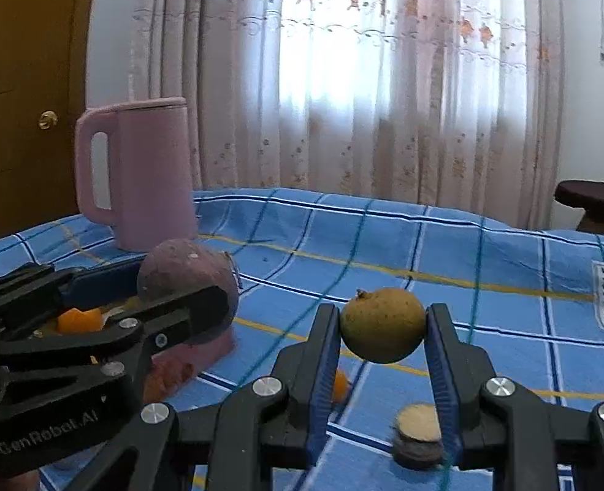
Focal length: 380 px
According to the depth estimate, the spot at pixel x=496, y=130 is 177 cm from the camera.
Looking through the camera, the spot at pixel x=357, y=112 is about 134 cm away.
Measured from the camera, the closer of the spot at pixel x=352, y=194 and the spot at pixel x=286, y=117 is the spot at pixel x=286, y=117.
